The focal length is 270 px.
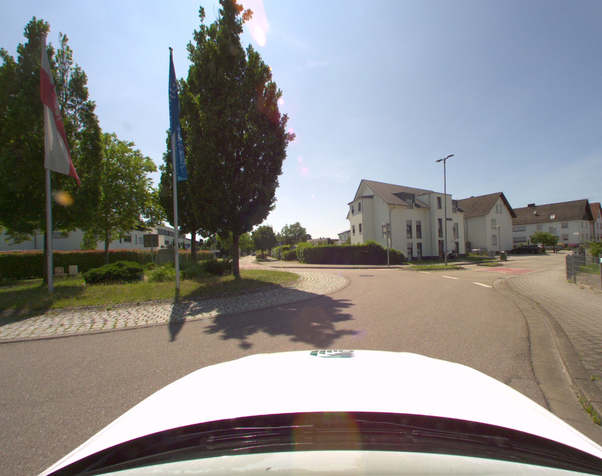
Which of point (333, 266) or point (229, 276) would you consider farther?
point (333, 266)

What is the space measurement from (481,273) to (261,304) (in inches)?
557

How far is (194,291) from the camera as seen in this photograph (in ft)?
28.1

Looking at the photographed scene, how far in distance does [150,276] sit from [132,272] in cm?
65

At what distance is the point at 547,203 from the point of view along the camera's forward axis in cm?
6304

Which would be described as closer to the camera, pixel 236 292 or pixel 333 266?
pixel 236 292

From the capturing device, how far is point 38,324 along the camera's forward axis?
19.7 feet

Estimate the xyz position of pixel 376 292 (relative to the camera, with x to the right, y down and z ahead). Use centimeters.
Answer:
(256, 178, 873)

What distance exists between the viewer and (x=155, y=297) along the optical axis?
8.20 m

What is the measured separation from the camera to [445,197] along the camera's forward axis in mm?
34246

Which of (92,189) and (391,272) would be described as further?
(391,272)

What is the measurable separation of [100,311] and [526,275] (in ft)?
59.5

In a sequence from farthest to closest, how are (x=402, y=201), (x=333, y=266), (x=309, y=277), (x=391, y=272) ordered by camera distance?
(x=402, y=201) → (x=333, y=266) → (x=391, y=272) → (x=309, y=277)

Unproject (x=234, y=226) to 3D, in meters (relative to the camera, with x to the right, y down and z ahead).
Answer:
(-2.44, -0.43, 10.58)

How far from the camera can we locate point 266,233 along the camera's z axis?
45.5 meters

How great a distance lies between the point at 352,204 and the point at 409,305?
33039 millimetres

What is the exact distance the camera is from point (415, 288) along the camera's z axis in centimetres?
945

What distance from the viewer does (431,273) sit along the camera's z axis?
49.0ft

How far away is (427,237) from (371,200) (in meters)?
8.77

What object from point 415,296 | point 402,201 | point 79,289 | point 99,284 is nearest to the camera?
point 415,296

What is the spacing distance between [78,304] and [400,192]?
105ft

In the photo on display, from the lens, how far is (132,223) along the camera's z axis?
28.0m

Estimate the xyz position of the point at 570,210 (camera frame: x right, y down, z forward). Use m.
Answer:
(63.48, -6.40, 57.27)
